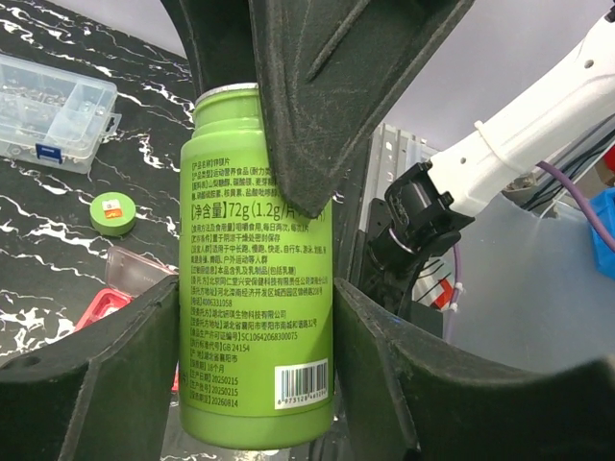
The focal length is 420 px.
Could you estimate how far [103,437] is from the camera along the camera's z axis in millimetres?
71

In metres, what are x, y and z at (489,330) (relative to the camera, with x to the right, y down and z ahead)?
(0.235, 0.131, 0.567)

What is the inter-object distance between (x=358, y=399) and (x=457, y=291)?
1.683 feet

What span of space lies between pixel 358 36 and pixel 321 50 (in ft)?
0.044

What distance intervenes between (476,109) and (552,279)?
292mm

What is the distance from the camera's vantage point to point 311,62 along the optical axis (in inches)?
4.44

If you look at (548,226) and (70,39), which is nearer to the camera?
(70,39)

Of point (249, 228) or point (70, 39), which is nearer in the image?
point (249, 228)

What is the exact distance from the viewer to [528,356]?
56.3cm

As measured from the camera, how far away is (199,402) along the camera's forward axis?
0.117m

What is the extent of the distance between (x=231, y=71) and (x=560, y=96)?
0.326m

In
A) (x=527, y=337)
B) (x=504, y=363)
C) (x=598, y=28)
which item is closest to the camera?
(x=598, y=28)

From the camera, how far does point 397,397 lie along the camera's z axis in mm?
76

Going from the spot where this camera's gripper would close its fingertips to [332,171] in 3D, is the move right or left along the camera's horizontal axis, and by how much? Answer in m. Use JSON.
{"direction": "right", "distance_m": 0.026}

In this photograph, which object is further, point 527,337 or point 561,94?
point 527,337

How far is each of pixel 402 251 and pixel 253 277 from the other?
41.1cm

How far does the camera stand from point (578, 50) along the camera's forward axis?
0.368 meters

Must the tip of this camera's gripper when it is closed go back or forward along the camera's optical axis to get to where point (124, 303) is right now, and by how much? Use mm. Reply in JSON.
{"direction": "forward", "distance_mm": 250}

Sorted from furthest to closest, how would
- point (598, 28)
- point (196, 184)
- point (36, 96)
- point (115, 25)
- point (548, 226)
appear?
point (548, 226) → point (115, 25) → point (36, 96) → point (598, 28) → point (196, 184)

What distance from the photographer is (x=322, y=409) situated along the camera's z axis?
4.80 inches

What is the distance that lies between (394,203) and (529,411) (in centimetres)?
44.4

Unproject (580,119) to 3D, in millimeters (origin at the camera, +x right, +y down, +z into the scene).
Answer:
(226, -93, 371)

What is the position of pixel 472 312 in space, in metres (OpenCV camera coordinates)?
(0.216, 0.109, 0.574)

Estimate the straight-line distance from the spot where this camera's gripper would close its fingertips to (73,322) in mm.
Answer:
318

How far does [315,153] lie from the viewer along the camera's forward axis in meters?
0.114

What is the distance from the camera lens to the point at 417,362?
0.246 feet

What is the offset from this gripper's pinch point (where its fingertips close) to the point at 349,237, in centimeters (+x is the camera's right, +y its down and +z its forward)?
(7.4, -0.9, 42.9)
